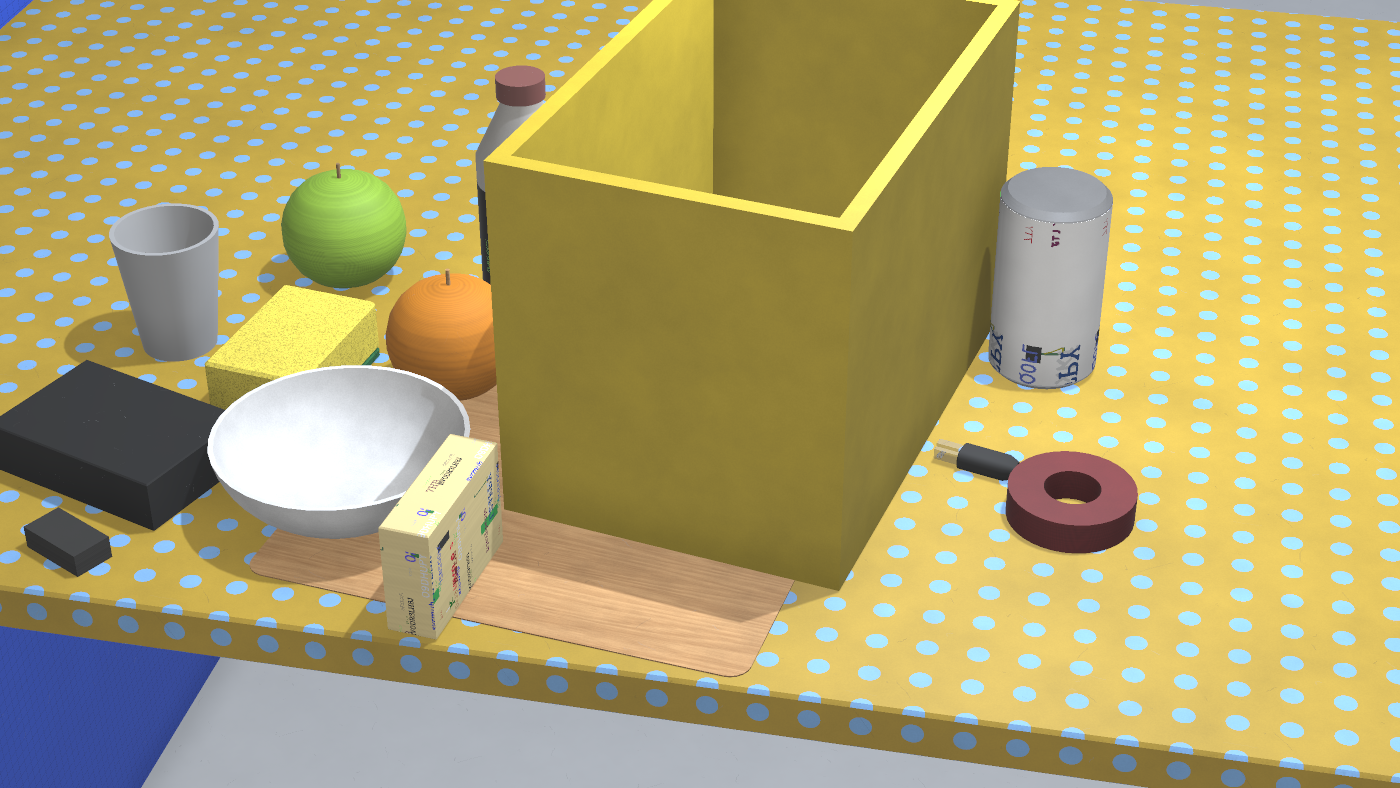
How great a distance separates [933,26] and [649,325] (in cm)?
30.1

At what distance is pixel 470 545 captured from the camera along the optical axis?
1.234 metres

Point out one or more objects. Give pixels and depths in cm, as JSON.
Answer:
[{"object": "cup", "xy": [170, 277], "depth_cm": 140.2}, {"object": "plug", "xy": [976, 459], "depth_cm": 133.1}]

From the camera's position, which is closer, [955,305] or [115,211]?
[955,305]

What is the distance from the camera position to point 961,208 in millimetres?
1327

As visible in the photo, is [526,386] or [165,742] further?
[165,742]

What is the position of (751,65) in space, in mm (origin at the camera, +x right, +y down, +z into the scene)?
(32, -204, 1437)

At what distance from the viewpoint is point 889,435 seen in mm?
1278

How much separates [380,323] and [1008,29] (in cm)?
43.9

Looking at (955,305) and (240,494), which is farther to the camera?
(955,305)

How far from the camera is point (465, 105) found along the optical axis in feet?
5.728

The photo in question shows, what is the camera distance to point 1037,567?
126.3 cm

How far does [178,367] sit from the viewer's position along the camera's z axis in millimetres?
1436

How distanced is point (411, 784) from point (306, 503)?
3.514ft

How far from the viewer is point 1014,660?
47.11 inches

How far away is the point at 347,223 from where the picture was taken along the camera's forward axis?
4.822ft

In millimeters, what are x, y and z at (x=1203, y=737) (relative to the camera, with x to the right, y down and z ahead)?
(249, 170, 1146)

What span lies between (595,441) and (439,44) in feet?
2.209
